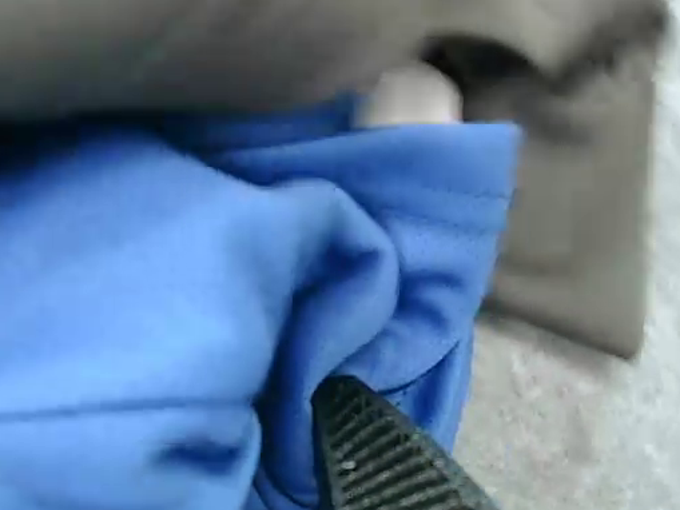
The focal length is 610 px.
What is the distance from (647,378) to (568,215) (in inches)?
1.86

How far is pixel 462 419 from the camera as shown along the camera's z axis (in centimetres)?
15.0

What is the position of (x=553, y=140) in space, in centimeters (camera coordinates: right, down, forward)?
(5.1, -2.7, 14.9)

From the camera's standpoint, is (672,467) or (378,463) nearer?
(378,463)

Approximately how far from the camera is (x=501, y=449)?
0.152 meters

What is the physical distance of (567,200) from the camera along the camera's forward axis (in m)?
0.150

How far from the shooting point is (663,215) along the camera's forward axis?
0.161 m

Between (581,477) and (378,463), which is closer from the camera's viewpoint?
(378,463)

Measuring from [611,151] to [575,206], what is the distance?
0.016 m

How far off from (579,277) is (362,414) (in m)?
0.075

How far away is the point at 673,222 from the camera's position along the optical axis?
162 mm

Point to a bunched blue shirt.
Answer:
[127,327]

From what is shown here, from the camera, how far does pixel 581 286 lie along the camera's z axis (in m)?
0.152

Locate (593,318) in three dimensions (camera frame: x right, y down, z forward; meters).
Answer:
(0.063, 0.016, 0.156)

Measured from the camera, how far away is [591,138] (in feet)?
0.496

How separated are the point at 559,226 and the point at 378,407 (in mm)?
72

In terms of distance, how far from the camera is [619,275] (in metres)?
0.157
